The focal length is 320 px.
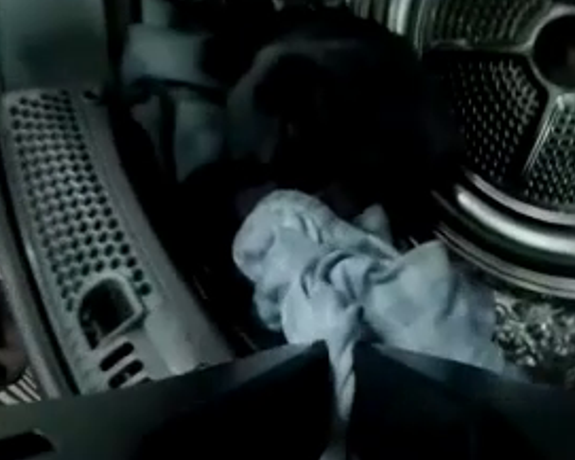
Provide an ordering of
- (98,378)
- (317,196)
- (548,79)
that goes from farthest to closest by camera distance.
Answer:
(548,79) > (317,196) > (98,378)

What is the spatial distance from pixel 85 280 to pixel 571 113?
1.513ft

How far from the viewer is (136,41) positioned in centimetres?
17.6

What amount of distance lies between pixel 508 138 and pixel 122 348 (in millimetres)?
438

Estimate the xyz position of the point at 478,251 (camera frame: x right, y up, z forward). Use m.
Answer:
(0.256, -0.034, 0.385)

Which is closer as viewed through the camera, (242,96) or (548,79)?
(242,96)

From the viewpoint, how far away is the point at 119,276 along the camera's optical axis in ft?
0.439

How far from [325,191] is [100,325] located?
160 millimetres

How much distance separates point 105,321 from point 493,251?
1.394 ft

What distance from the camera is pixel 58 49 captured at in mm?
148

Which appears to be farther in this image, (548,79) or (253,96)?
(548,79)

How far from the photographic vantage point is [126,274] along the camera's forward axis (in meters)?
0.134

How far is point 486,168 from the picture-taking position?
1.214ft

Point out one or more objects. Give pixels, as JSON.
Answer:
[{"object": "light blue-white garment", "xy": [357, 280]}]

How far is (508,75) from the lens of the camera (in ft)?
1.003

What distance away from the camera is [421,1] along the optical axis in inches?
13.61

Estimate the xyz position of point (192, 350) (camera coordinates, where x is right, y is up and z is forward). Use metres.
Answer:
(-0.038, -0.047, 0.123)

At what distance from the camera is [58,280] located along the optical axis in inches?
5.47
